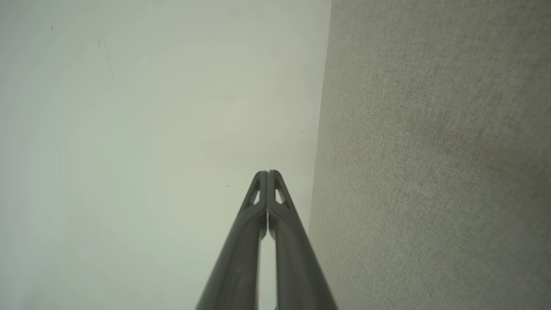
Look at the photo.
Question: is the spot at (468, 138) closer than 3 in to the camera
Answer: No

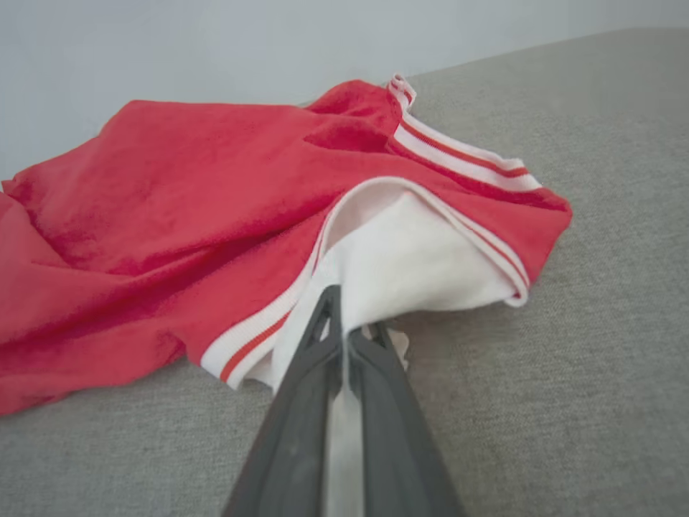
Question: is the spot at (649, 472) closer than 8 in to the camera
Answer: Yes

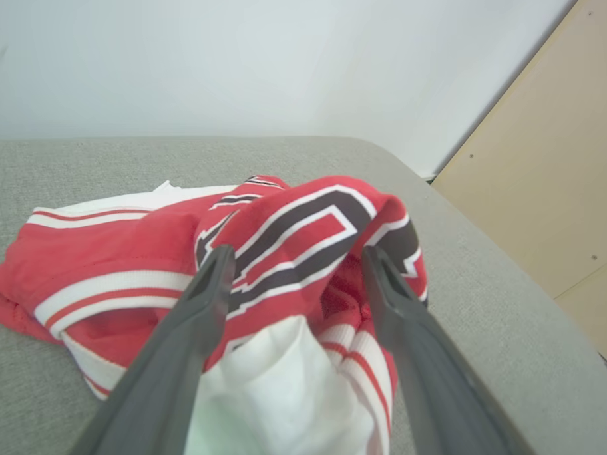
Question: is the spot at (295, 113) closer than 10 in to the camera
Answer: No

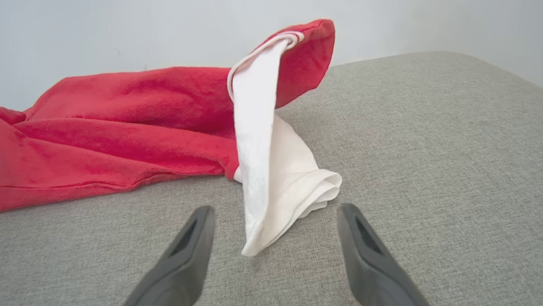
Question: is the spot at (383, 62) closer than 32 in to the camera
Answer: Yes

